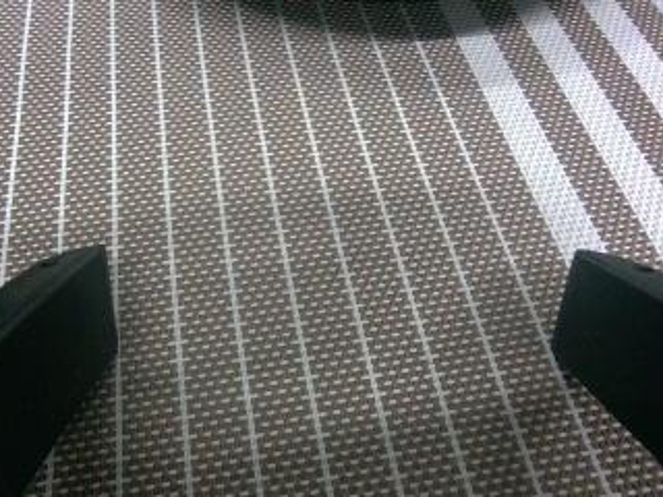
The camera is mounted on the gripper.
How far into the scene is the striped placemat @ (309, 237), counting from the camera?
107 millimetres
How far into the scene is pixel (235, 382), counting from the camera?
92 millimetres
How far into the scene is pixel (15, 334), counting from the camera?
57 millimetres
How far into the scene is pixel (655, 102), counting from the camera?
134 millimetres
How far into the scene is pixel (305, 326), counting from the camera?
98 millimetres
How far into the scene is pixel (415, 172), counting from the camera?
117 millimetres
